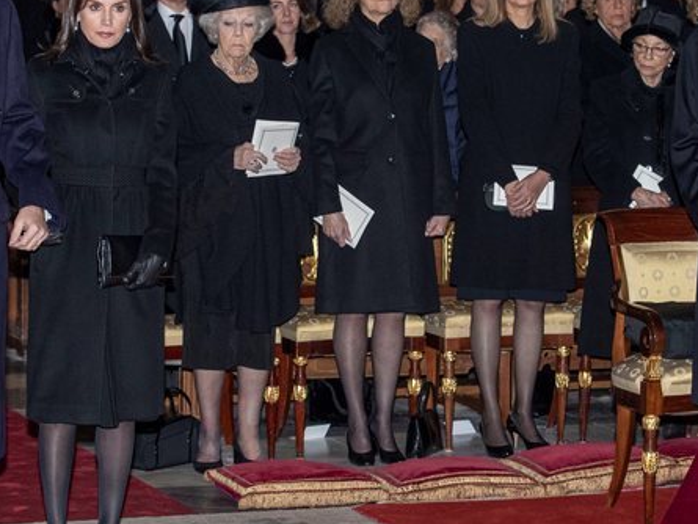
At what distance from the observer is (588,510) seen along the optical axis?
7.83 meters

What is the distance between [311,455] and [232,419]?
31 centimetres

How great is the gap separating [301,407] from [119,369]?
7.66 ft

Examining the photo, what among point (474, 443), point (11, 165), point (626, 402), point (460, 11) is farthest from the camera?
point (460, 11)

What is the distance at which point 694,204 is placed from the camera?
7518 mm

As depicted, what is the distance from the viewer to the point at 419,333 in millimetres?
9015

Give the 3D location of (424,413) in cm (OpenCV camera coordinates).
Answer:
(28, 56, 908)

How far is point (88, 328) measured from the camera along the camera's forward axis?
21.6 ft

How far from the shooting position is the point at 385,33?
28.1 feet

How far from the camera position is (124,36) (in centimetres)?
670

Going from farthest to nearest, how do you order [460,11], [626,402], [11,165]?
[460,11] → [626,402] → [11,165]

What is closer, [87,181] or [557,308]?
[87,181]

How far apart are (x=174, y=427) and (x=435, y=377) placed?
1.11 meters

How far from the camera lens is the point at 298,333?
28.8ft

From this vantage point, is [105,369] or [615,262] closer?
[105,369]

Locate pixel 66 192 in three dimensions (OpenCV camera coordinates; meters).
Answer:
(-0.77, -0.19, 6.69)

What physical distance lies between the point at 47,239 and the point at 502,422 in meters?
2.91

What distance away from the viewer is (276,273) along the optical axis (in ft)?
27.2

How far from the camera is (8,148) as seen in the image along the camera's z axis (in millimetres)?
6461

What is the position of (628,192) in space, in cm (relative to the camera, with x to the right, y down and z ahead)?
(104, -26, 917)

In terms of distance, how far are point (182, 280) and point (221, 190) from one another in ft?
1.24

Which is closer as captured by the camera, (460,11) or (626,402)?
(626,402)

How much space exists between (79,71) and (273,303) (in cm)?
179
